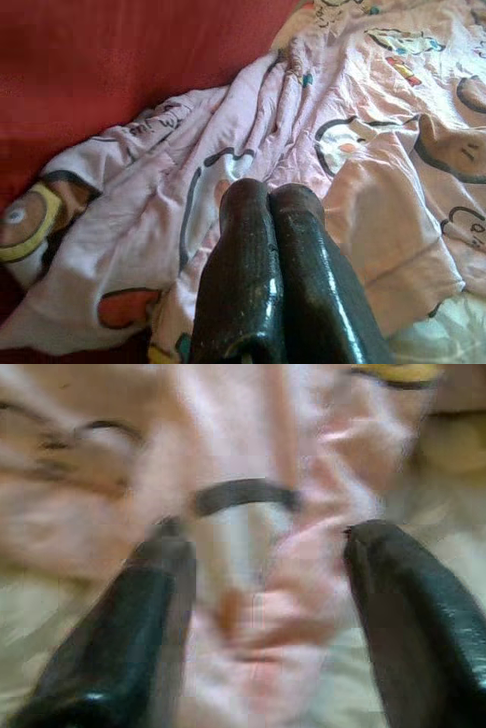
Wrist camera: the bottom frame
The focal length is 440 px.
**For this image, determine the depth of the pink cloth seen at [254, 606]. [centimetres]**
18.3 centimetres.

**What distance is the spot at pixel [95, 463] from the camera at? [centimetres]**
23.0 centimetres.

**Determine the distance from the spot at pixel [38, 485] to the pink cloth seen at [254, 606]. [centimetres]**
13.8 centimetres.

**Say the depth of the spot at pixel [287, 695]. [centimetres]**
18.4 centimetres.

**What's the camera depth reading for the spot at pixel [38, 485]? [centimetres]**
23.4 centimetres.

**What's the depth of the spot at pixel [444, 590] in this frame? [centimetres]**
6.5 centimetres.

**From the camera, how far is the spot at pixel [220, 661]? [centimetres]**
17.6 centimetres.

